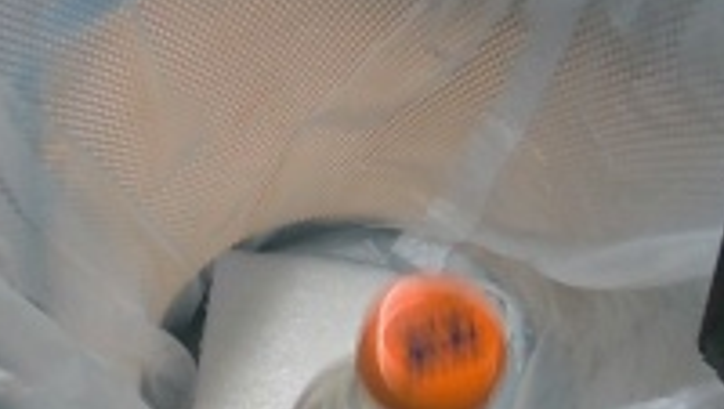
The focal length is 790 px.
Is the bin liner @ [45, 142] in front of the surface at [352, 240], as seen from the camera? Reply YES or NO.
YES.

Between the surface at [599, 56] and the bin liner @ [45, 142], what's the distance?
Approximately 20.3 centimeters.

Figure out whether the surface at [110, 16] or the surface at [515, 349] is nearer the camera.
The surface at [110, 16].

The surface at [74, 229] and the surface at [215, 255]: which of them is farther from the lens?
The surface at [215, 255].

